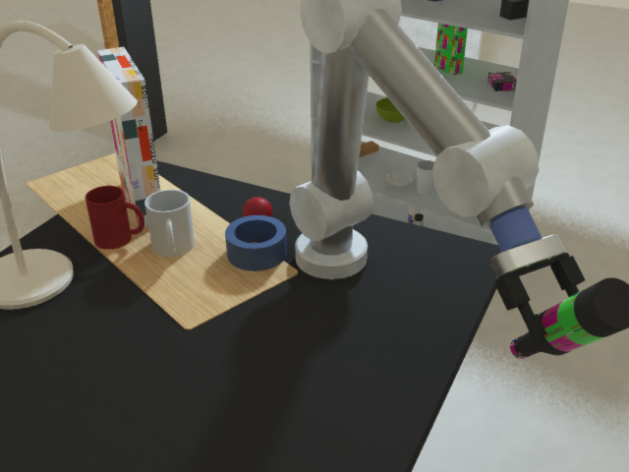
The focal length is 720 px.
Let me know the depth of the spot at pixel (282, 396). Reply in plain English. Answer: It's about 100.6 centimetres away.
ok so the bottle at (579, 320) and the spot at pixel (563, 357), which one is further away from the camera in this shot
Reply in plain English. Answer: The spot at pixel (563, 357) sits farther back.
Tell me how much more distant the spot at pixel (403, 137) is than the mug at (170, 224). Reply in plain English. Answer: Around 108.2 centimetres deeper.
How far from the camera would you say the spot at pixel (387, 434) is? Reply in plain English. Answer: It's 94.8 centimetres away.
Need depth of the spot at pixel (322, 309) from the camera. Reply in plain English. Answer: About 116.6 centimetres.
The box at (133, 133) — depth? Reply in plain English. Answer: 126.8 centimetres or so.
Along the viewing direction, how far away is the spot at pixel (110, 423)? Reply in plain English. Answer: It's about 96.7 centimetres away.
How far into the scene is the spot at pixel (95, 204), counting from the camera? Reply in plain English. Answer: 125.8 centimetres.
